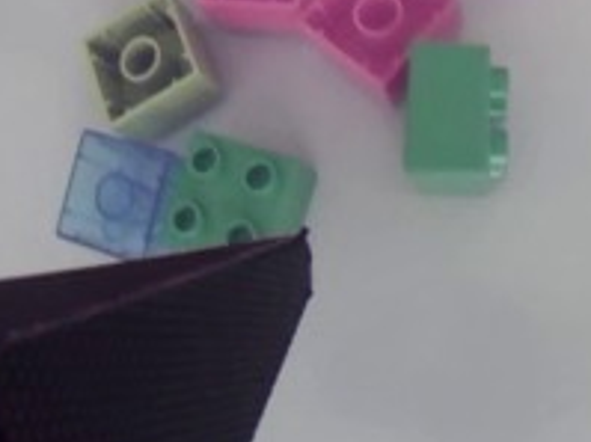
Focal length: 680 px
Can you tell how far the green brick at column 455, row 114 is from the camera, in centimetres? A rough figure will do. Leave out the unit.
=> 15
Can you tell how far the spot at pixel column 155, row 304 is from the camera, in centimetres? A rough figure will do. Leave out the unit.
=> 7
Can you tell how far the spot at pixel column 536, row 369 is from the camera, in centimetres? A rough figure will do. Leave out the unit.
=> 16
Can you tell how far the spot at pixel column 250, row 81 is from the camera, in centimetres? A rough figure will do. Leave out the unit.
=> 20
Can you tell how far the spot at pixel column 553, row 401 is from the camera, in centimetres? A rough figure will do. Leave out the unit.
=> 16
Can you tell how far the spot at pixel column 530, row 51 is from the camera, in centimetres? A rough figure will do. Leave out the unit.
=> 18
